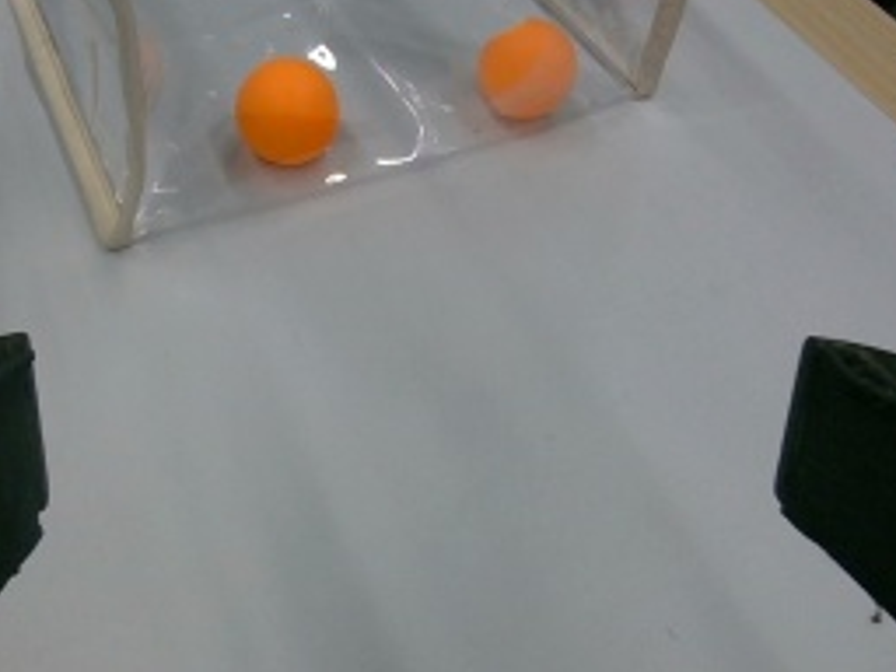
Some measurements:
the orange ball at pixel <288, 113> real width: 39 millimetres
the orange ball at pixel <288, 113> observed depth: 286 millimetres
